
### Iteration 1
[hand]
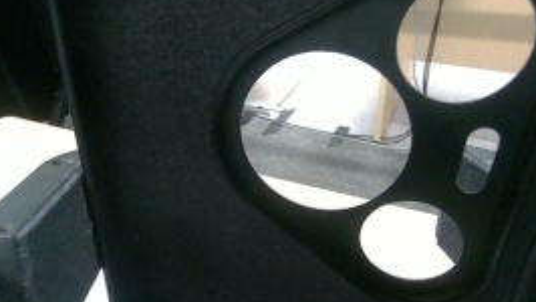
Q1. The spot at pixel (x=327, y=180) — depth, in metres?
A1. 1.50m

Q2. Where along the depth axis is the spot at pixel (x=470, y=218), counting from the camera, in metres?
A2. 0.08m


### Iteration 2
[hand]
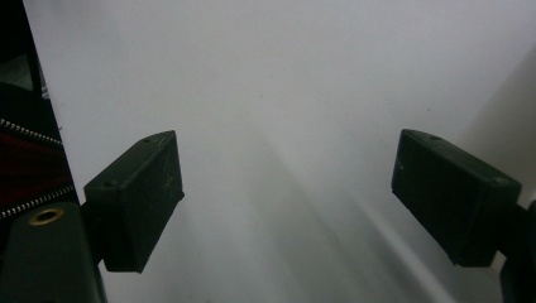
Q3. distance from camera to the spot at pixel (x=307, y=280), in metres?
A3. 0.12m

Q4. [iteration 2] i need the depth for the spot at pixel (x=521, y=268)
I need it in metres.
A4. 0.06m

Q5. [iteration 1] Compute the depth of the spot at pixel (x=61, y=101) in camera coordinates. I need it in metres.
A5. 1.51m

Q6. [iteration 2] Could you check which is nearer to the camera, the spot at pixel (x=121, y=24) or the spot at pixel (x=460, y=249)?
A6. the spot at pixel (x=460, y=249)

